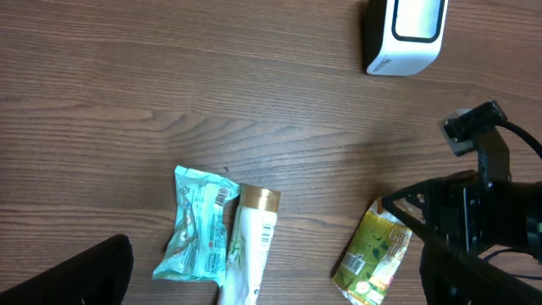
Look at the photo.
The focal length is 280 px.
My fingers vs the teal packet at pixel (192, 263): how far apart, left to right? In m, please. No need to be exact. 0.09 meters left
Could you estimate how far the teal packet at pixel (192, 263) is from the camera? In m, please. No need to be exact. about 0.30 meters
In the tool frame, what's the up-or-down component of the offset to the teal packet at pixel (192, 263) from the tool axis? In m, please. No need to be exact. 0.17 meters down
